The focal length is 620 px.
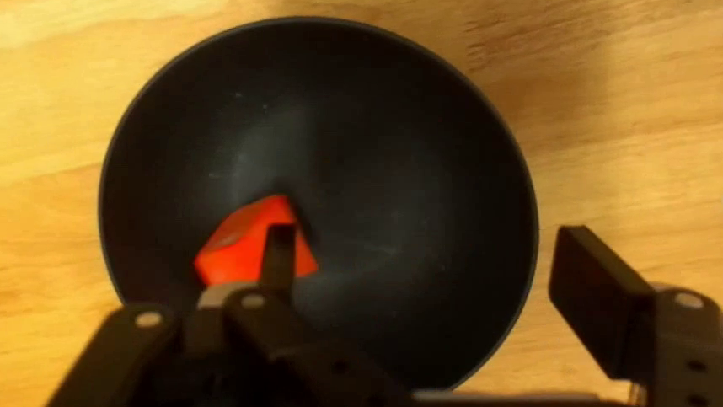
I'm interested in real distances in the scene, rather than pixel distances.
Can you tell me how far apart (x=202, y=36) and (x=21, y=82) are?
0.317 feet

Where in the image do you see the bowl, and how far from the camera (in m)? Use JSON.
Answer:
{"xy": [401, 134], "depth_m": 0.283}

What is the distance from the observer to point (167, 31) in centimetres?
28.0

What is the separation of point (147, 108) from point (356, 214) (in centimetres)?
11.3

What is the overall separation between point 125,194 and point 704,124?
0.808 feet

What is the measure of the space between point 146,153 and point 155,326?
0.510 ft

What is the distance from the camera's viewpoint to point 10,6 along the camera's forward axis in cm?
28.1

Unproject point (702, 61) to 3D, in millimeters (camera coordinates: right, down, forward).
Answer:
(141, -59, 268)

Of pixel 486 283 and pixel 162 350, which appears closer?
pixel 162 350

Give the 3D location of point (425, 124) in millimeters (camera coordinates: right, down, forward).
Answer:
(28, -35, 273)

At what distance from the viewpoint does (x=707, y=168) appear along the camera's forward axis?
284 mm

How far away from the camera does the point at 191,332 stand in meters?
0.114

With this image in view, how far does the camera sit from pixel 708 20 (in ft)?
0.861

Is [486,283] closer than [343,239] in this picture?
Yes

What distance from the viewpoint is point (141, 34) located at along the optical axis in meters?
0.282

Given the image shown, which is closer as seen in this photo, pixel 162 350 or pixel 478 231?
pixel 162 350

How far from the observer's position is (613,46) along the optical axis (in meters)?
0.268

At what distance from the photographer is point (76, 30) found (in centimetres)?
28.3

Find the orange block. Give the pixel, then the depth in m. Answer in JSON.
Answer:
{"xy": [236, 247], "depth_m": 0.254}
